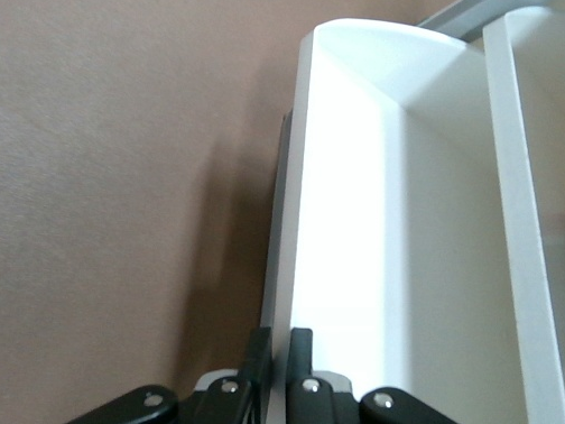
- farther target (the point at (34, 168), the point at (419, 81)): The point at (419, 81).
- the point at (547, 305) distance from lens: 14.7 centimetres.
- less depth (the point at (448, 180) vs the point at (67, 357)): The point at (67, 357).
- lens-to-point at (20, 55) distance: 20.6 centimetres.
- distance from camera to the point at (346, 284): 19.8 centimetres.
